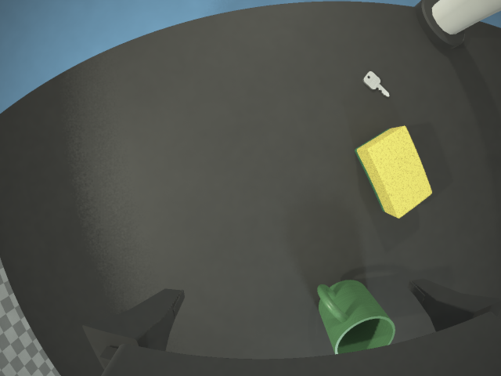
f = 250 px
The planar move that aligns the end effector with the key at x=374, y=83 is twelve centimetres to the right and fourteen centimetres up.
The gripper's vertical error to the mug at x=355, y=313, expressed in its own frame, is eleven centimetres down.
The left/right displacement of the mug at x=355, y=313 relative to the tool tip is eight centimetres to the right.
